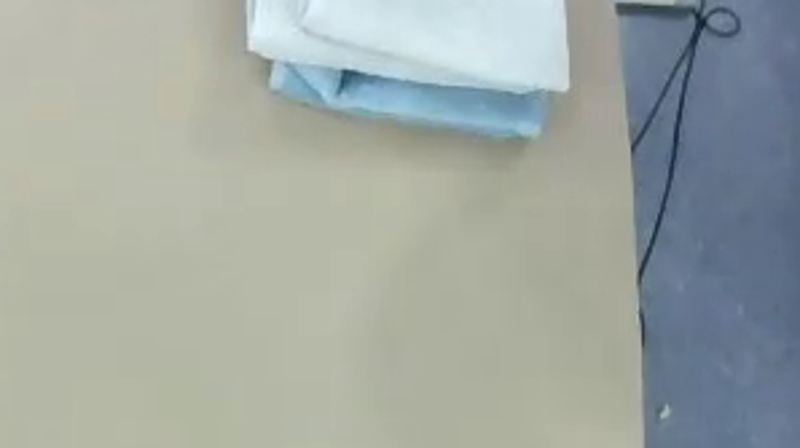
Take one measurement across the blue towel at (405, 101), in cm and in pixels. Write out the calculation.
Real size ≈ 16.5 cm
Edges: (272, 84), (544, 119)
Apparent size = √((544 − 272)² + (119 − 84)²) = 274 px
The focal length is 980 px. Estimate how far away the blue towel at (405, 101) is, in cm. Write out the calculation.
Depth = focal length × real size ÷ apparent size = 980 × 16.5 ÷ 274 = 59.0 cm
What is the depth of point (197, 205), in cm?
57.9
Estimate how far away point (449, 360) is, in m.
0.576
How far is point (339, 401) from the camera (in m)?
0.574
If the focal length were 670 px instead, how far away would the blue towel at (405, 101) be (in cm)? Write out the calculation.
Depth = focal length × real size ÷ apparent size = 670 × 16.5 ÷ 274 = 40.3 cm
